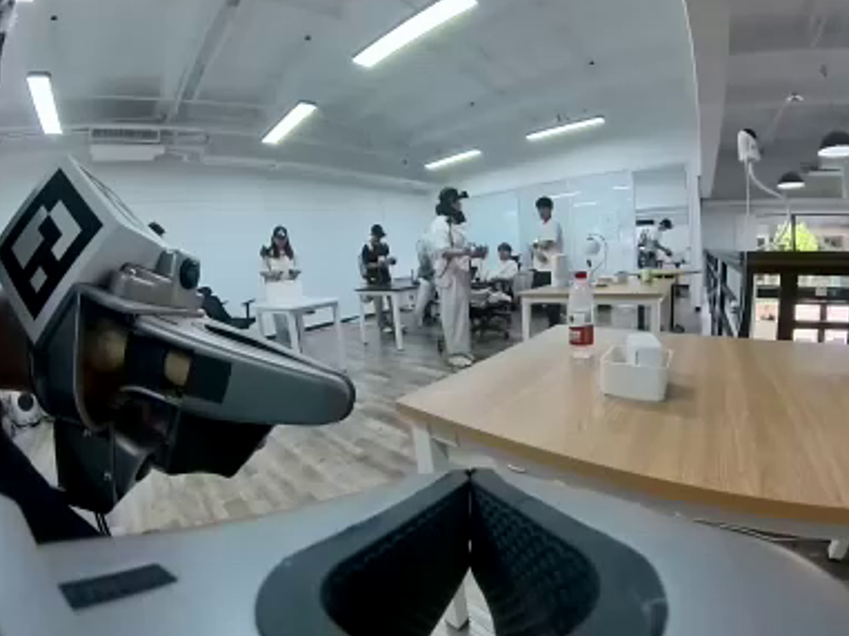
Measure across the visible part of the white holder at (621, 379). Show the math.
Actual span ~ 11.8 cm
Edge pixels: (600, 371), (667, 375)
Apparent span = sqrt((667 - 600)**2 + (375 - 371)**2) = 67 px
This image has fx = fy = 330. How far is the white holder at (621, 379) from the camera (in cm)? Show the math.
Distance from the camera = focal length * actual span / apparent span = 330 * 11.8 / 67 = 58.1 cm
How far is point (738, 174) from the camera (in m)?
4.432
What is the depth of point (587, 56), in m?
3.429
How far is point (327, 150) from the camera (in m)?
5.180
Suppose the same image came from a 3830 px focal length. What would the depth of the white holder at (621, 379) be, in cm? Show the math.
Distance from the camera = focal length * actual span / apparent span = 3830 * 11.8 / 67 = 674.5 cm
